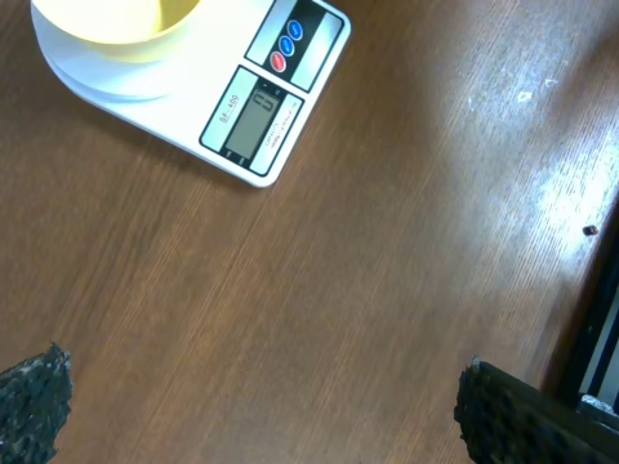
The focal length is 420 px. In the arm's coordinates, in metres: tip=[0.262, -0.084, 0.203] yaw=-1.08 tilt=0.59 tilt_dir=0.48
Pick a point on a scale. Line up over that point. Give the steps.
Scale: at (223, 98)
Going straight down, the gripper lands at: (268, 318)
Offset right in the picture: about -0.033 m
Offset up in the picture: about 0.158 m
Picture right, in the arm's axes = (cos(yaw), sin(yaw)) = (cos(-1.08), sin(-1.08)) = (0.471, -0.882)
Picture up, in the arm's axes = (-sin(yaw), cos(yaw)) = (0.882, 0.471)
Move = offset right * picture right + offset up * picture up = -0.033 * (0.471, -0.882) + 0.158 * (0.882, 0.471) = (0.124, 0.104) m
New position = tip + move = (0.262, -0.084) + (0.124, 0.104) = (0.386, 0.020) m
Distance to move = sqrt(0.124^2 + 0.104^2) = 0.162 m
Lined up already (within 0.02 m)? 0.162 >= 0.02, so no
